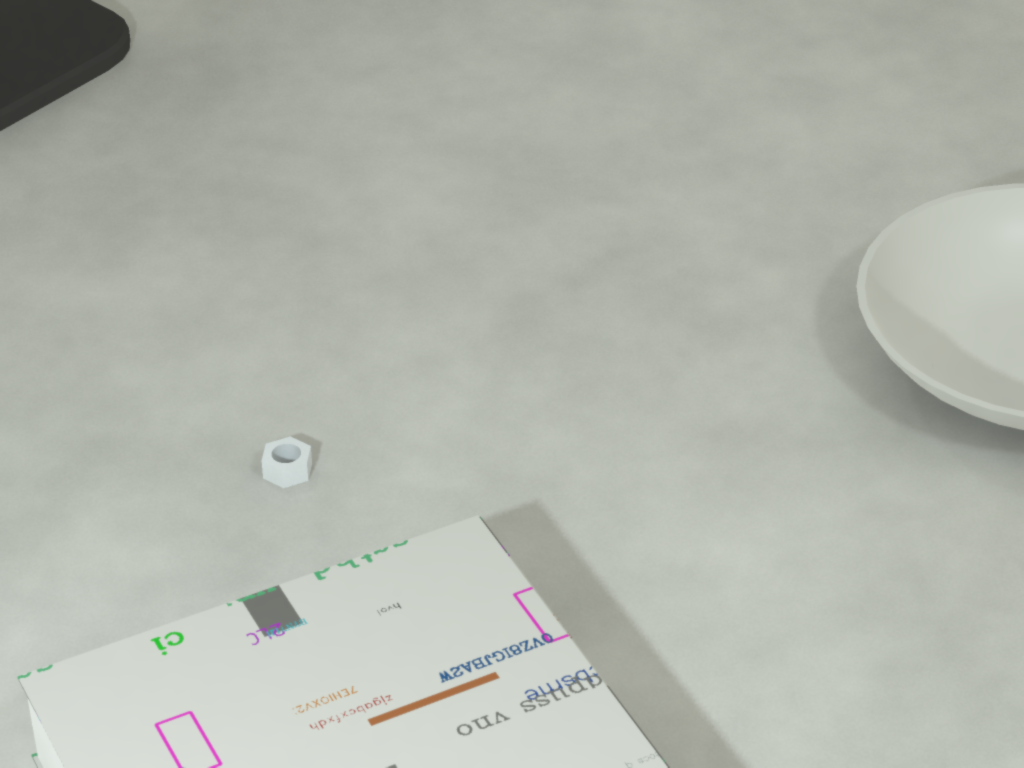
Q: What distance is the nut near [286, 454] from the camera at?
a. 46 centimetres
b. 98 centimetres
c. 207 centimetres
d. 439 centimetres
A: b. 98 centimetres
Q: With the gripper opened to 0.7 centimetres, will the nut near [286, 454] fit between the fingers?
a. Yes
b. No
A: b. No
